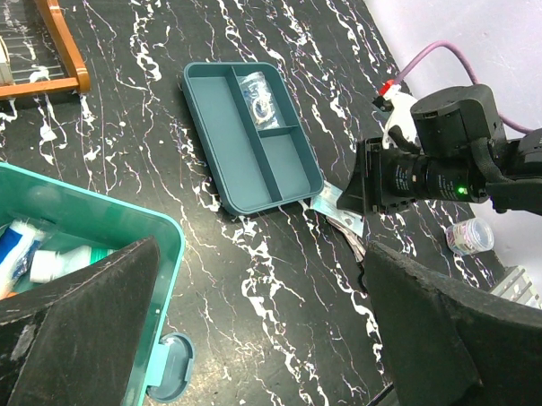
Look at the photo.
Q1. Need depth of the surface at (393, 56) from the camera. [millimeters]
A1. roughly 759 millimeters

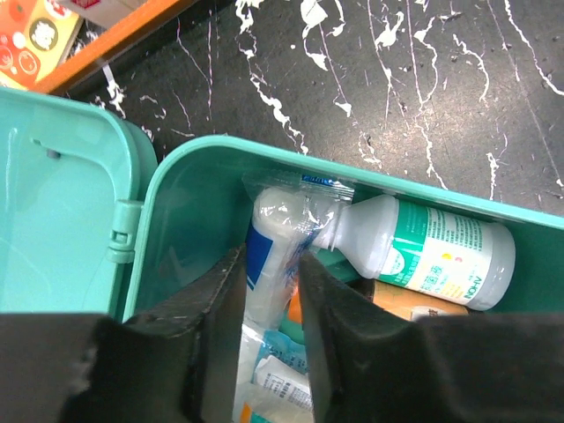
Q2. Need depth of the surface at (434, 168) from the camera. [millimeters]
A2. roughly 201 millimeters

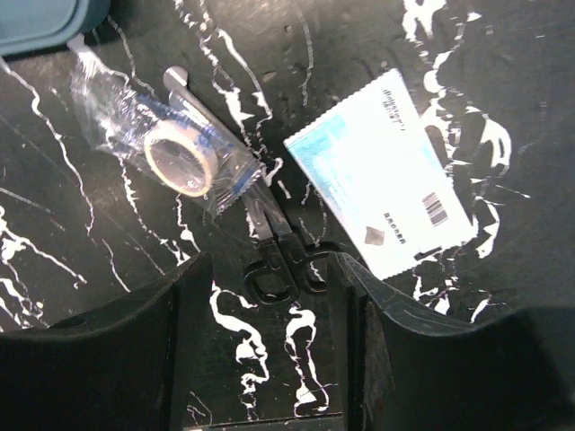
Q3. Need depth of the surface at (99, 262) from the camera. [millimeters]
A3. roughly 215 millimeters

